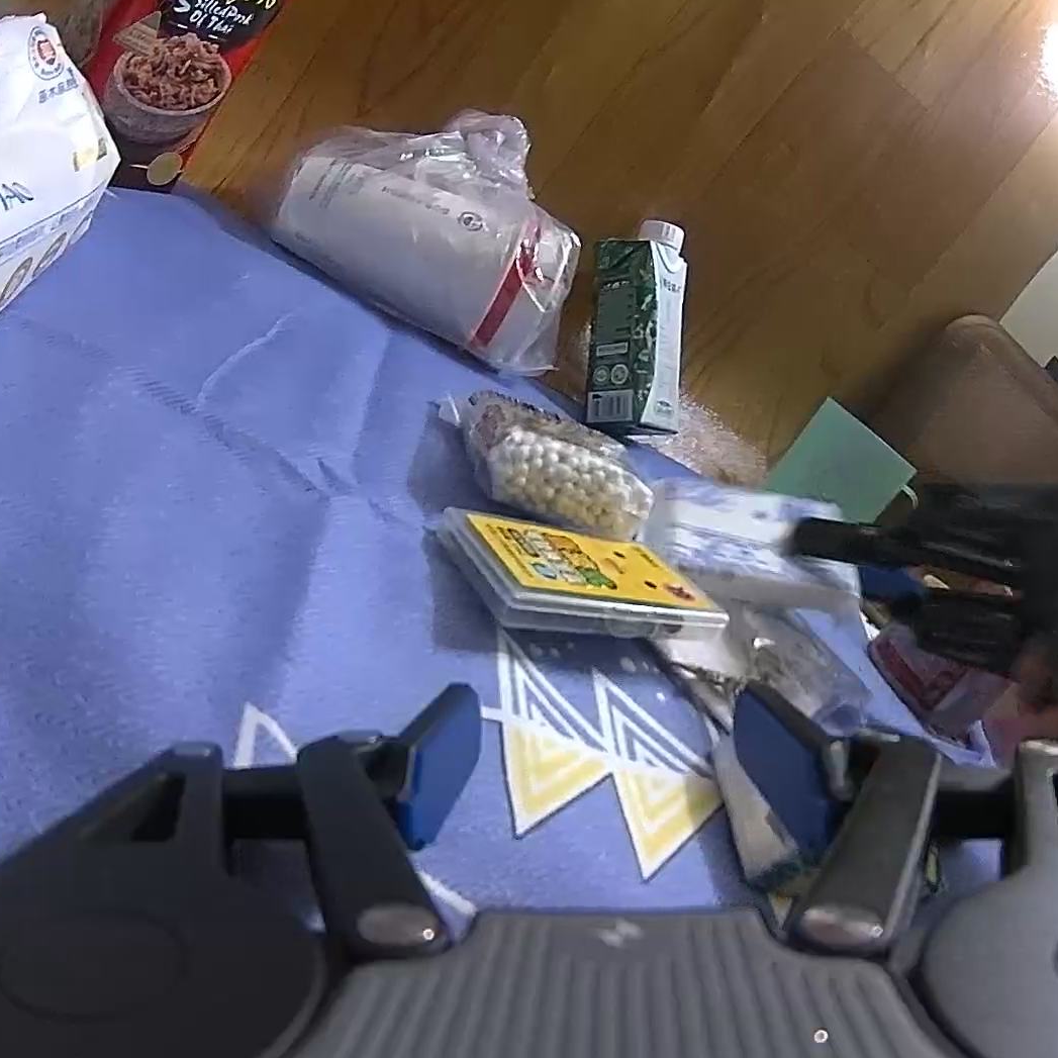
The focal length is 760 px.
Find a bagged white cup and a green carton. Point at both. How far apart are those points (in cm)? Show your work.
Bagged white cup: at (440, 246), depth ≈ 36.0 cm
Green carton: at (637, 326), depth ≈ 44.1 cm
Difference in the image plane ≈ 10.5 cm
Depth difference = 44.1 - 36.0 = 8.1 cm
Distance = sqrt(difference in the image plane^2 + depth difference^2) = sqrt(10.5^2 + 8.1^2) = 13.3 cm
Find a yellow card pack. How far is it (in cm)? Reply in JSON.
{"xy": [581, 579], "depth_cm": 23.7}
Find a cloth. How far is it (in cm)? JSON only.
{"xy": [96, 539], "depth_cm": 14.1}
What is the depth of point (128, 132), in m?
0.270
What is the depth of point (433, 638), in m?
0.197
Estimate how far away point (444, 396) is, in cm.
33.2
